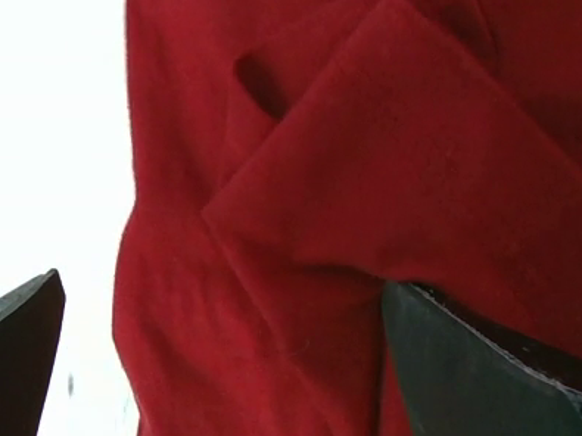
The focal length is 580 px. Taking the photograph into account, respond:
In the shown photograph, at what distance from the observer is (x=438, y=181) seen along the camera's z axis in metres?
0.129

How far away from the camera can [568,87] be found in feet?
0.400

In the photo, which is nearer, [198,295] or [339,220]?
[339,220]

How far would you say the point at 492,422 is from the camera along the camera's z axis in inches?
3.70

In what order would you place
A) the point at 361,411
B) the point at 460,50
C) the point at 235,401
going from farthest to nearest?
the point at 235,401 → the point at 361,411 → the point at 460,50

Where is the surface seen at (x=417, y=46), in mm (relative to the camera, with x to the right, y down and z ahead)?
(27, -37, 126)

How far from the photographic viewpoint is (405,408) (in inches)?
5.40

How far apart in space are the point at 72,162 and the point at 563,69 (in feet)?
0.589

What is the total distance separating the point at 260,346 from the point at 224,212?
0.137 feet

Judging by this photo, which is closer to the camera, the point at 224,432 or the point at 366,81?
the point at 366,81

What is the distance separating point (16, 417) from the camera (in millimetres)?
112

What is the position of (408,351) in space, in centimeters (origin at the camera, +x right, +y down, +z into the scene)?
(2.6, 3.0, 13.4)

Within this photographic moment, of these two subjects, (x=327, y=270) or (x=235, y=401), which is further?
(x=235, y=401)

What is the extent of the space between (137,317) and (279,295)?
57 mm

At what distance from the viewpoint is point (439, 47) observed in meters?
0.125

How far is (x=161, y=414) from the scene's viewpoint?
0.596 feet

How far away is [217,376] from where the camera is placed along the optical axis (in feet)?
0.571

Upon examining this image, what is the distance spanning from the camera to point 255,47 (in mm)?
150

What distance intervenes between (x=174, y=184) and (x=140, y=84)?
0.034m

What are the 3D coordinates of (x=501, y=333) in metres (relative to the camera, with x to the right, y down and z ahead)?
(0.037, 0.020, 0.106)

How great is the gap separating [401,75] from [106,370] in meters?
0.170

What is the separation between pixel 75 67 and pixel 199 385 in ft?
0.439

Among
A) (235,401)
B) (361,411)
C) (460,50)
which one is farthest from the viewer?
(235,401)
